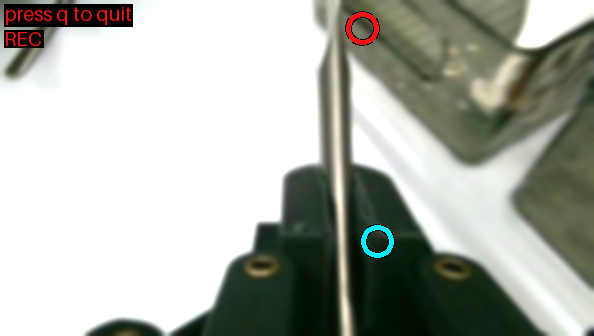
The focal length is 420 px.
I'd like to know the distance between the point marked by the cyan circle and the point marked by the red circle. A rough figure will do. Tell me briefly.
Around 182 mm.
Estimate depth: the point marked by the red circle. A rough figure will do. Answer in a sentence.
That's 231 mm.
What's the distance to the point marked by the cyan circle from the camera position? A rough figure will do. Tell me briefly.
Estimated at 73 mm.
